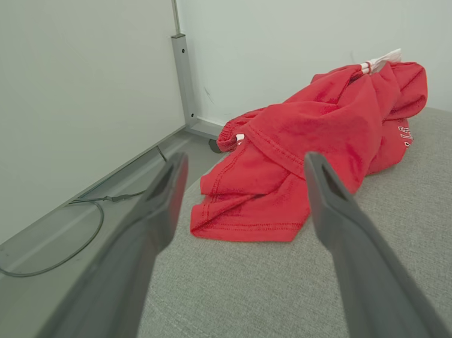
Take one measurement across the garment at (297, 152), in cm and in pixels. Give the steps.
True size ≈ 33.2 cm
Endpoints: (191, 231), (418, 64)
Size in the image = sqrt((418 - 191)^2 + (231 - 64)^2) = 282 px
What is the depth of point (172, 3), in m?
0.80
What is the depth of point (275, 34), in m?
0.73
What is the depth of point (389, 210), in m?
0.28
